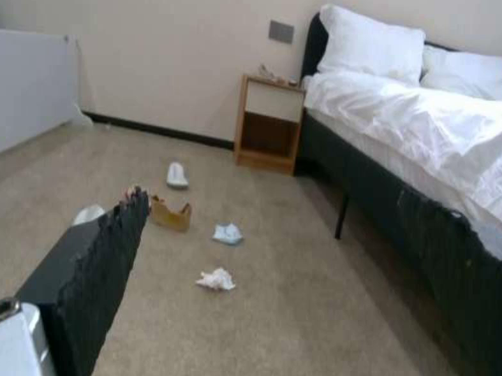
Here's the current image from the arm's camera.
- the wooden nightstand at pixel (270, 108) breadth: 42 centimetres
